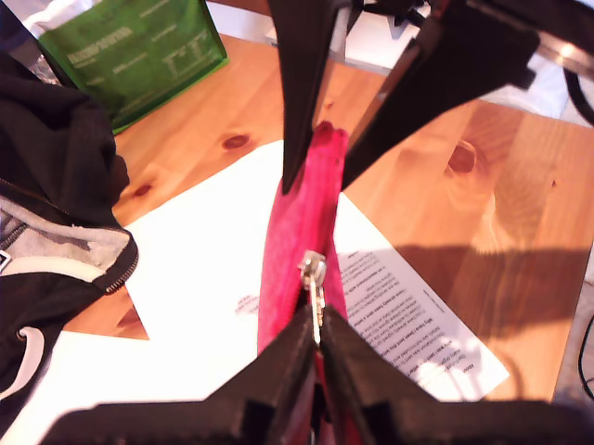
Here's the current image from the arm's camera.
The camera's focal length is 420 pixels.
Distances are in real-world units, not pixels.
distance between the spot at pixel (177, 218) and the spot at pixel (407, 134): 0.31m
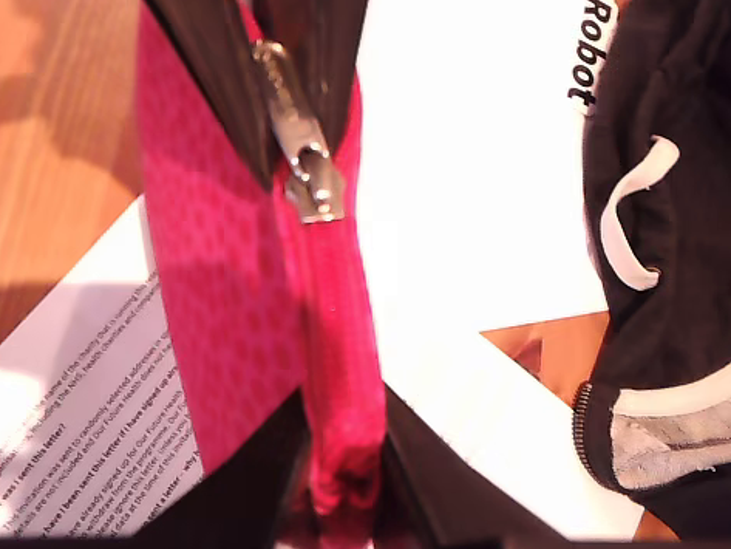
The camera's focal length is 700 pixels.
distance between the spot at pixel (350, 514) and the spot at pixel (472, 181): 0.30m
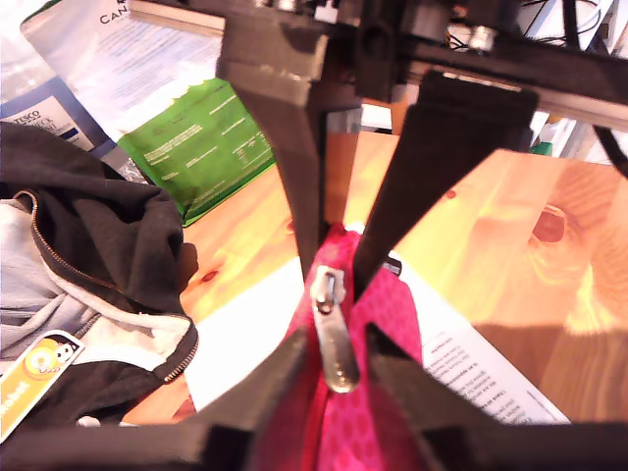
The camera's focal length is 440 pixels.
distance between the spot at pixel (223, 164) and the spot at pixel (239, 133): 0.04m
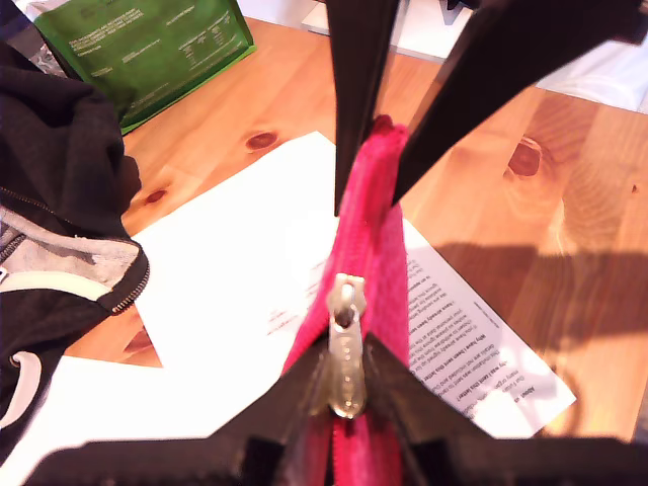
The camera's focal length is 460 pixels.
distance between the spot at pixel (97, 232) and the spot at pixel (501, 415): 0.32m
